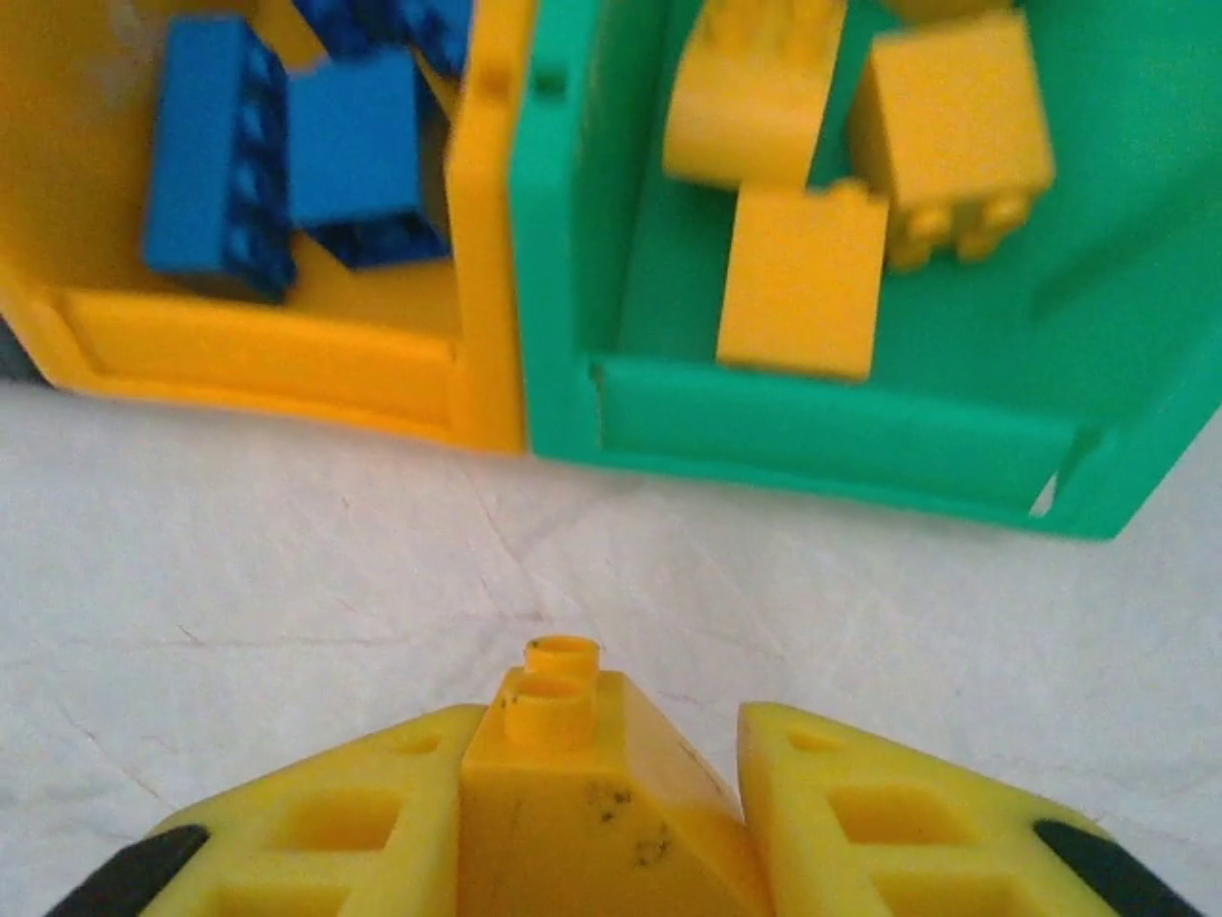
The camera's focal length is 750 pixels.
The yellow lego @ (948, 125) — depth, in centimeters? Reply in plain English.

I'd estimate 15.7 cm.

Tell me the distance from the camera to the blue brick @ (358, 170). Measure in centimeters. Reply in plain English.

Roughly 17.3 cm from the viewpoint.

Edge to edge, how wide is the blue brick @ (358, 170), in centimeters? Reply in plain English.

About 3.2 cm.

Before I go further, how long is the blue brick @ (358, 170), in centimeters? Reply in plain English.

It's about 4.8 cm long.

